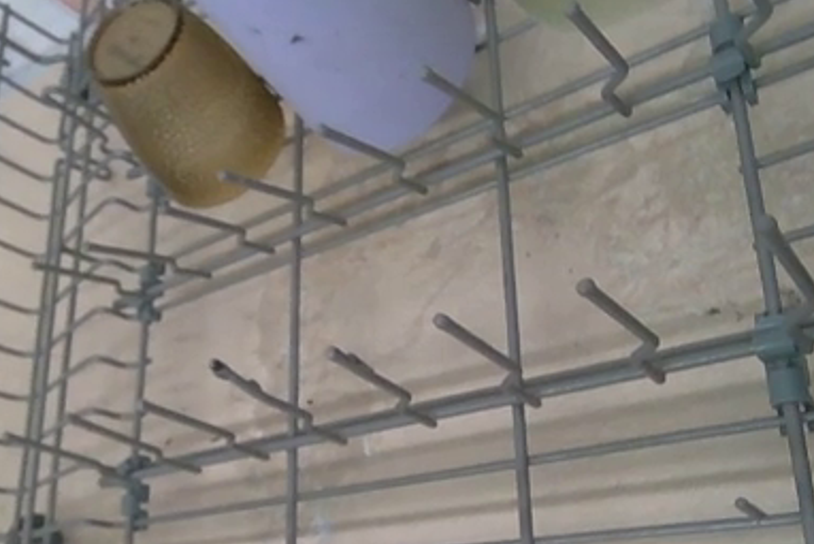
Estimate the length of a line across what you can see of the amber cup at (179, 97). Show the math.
Actual size ~ 9.5 cm
Opposite edges: (106, 14), (250, 177)
Size in the image = sqrt((250 - 106)**2 + (177 - 14)**2) = 217 px
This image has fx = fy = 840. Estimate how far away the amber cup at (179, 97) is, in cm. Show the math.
Depth = focal length * actual size / size in the image = 840 * 9.5 / 217 = 36.8 cm
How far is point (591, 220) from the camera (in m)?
0.345
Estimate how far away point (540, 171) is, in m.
0.367
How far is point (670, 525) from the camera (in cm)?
28.9
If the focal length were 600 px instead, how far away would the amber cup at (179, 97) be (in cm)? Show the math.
Depth = focal length * actual size / size in the image = 600 * 9.5 / 217 = 26.3 cm
